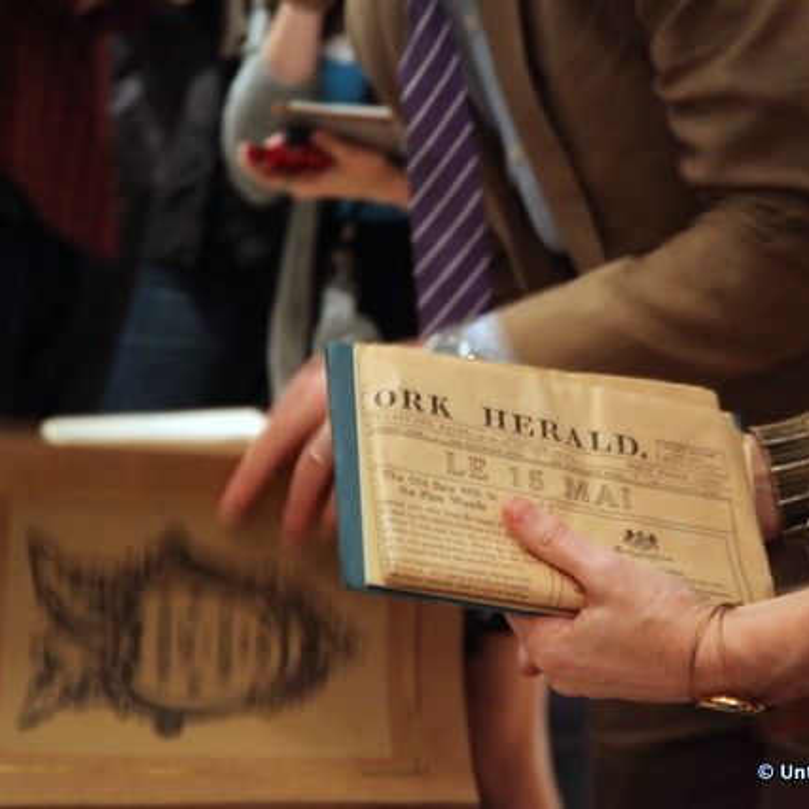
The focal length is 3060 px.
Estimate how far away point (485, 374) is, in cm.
168.0
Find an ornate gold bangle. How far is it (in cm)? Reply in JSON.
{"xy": [800, 476], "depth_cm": 180.1}
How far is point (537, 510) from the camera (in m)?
1.635
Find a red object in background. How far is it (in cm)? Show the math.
Position in the image: (288, 158)
Edge pixels: (247, 154), (332, 161)
Size in the image = √((332 − 247)² + (161 − 154)²) = 85 px
Real size ≈ 6.7 cm
Depth = focal length × real size ÷ size in the image = 3060 × 6.7 ÷ 85 = 241.2 cm
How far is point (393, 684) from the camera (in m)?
1.842
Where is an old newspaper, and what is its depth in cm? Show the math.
Position in the image: (540, 455)
Edge pixels: (336, 448), (753, 504)
Size in the image = √((753 − 336)² + (504 − 448)²) = 421 px
Real size ≈ 22.9 cm
Depth = focal length × real size ÷ size in the image = 3060 × 22.9 ÷ 421 = 166.4 cm
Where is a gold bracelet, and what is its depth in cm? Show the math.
Position in the image: (720, 643)
Edge pixels: (709, 611), (728, 713)
Size in the image = √((728 − 709)² + (713 − 611)²) = 104 px
Real size ≈ 5.7 cm
Depth = focal length × real size ÷ size in the image = 3060 × 5.7 ÷ 104 = 167.7 cm
